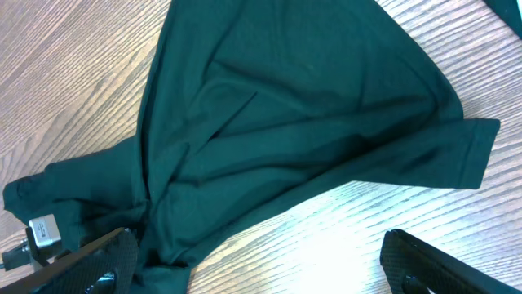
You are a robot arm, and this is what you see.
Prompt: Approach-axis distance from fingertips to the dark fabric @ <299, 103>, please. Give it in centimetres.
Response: About 21.5 centimetres.

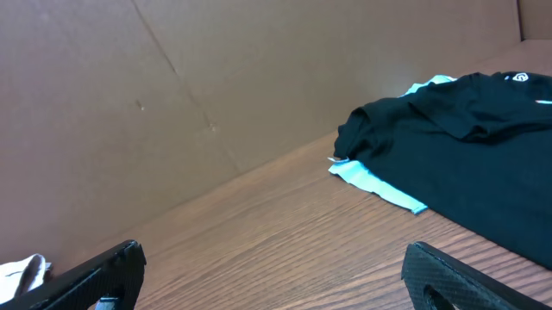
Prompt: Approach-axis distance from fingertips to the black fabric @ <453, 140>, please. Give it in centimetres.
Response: About 26.8 centimetres.

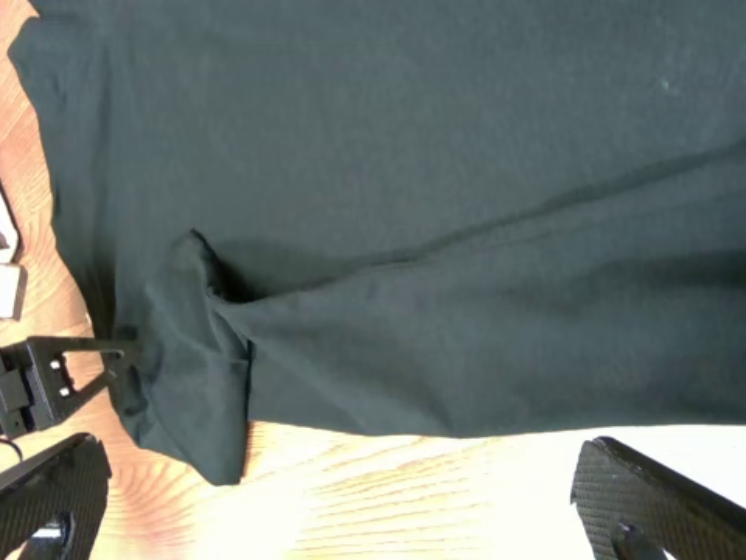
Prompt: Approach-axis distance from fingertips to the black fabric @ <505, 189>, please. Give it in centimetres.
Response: About 17.1 centimetres.

